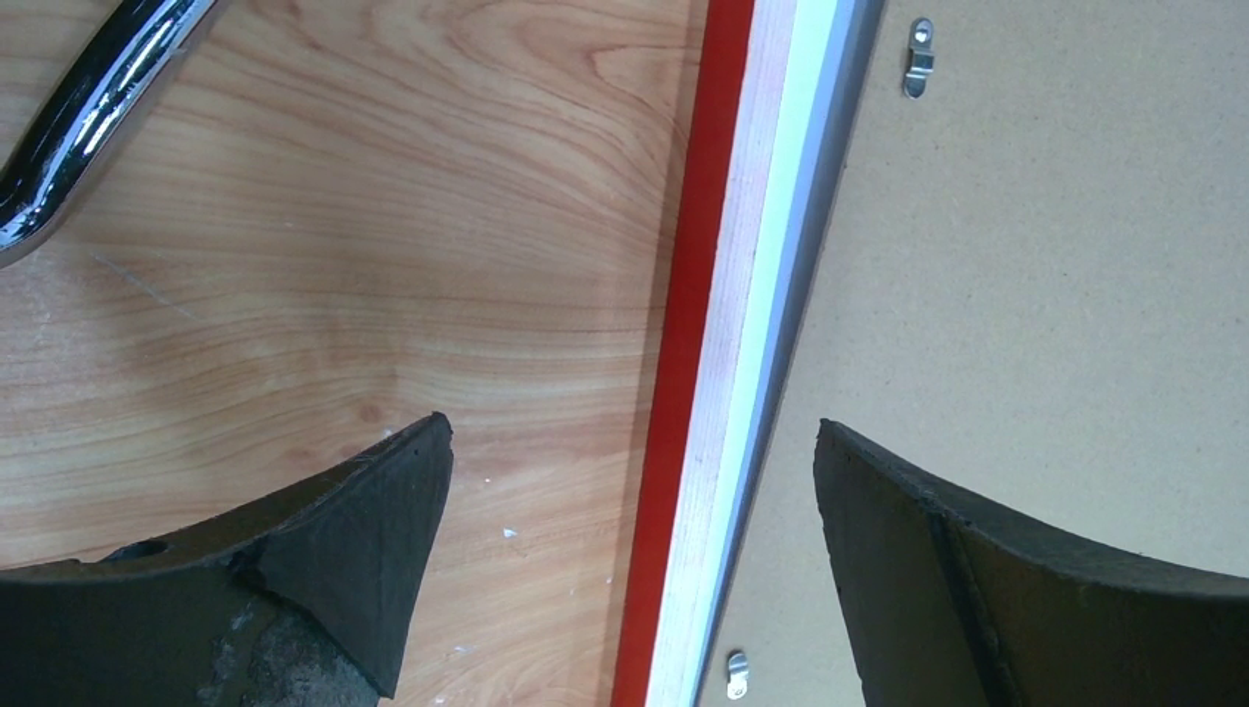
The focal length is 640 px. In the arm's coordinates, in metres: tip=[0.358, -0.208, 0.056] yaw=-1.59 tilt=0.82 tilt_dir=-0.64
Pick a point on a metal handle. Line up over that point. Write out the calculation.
Metal handle: at (122, 69)
Spot straight below the gripper: (545, 383)
Error right in the picture ~ -0.087 m
Error up in the picture ~ 0.074 m
Picture right, in the arm's axes = (cos(yaw), sin(yaw)) = (cos(-1.59), sin(-1.59)) = (-0.019, -1.000)
Picture up, in the arm's axes = (-sin(yaw), cos(yaw)) = (1.000, -0.019)
Move = error right * picture right + error up * picture up = -0.087 * (-0.019, -1.000) + 0.074 * (1.000, -0.019) = (0.076, 0.086) m
New position = tip + move = (0.358, -0.208) + (0.076, 0.086) = (0.434, -0.122) m
Length of the move = sqrt(0.076**2 + 0.086**2) = 0.115 m
Lined up before the move (within 0.02 m)? 0.115 >= 0.02, so no
